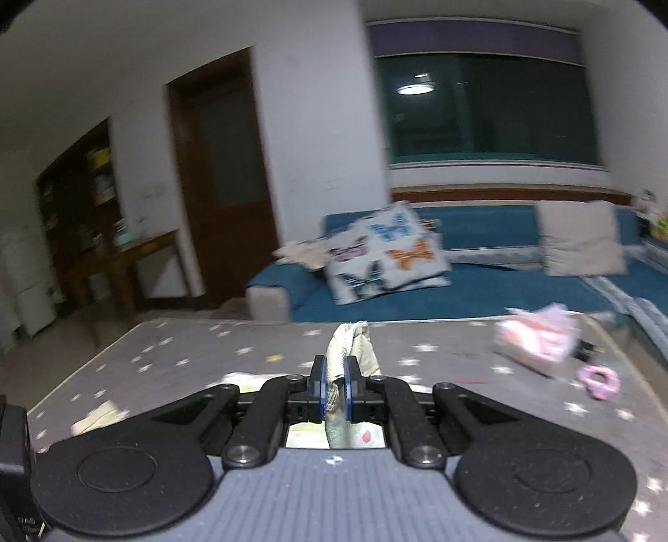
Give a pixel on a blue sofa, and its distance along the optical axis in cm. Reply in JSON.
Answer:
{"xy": [480, 284], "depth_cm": 149.1}

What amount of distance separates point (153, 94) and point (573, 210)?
3.259 meters

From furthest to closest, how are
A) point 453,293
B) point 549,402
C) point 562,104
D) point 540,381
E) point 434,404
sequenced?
1. point 562,104
2. point 453,293
3. point 540,381
4. point 549,402
5. point 434,404

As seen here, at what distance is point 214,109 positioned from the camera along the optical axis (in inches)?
82.21

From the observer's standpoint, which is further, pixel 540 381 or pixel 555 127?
pixel 555 127

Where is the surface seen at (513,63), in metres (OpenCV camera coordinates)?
(1.537, -1.932, 1.784)

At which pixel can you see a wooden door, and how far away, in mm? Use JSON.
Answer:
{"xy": [221, 175], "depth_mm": 2291}

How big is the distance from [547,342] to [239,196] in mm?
2343

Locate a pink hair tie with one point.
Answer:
(599, 382)

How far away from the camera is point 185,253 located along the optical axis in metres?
2.456

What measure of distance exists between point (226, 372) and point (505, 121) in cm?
272.6

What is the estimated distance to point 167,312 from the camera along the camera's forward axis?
272.7cm

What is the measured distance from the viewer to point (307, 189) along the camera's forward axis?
2.015 m

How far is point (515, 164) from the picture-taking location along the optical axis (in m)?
1.988

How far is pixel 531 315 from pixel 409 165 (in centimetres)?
206.6

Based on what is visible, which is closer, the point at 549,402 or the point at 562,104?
the point at 549,402

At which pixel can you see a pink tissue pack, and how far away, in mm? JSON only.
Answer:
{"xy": [539, 338], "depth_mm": 392}

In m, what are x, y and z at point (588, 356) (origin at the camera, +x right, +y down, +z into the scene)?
(0.415, 0.110, 0.371)

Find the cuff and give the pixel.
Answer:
[351, 338]

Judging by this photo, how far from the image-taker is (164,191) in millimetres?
2281

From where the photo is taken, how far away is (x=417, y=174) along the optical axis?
7.239 ft

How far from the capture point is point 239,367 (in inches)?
21.42
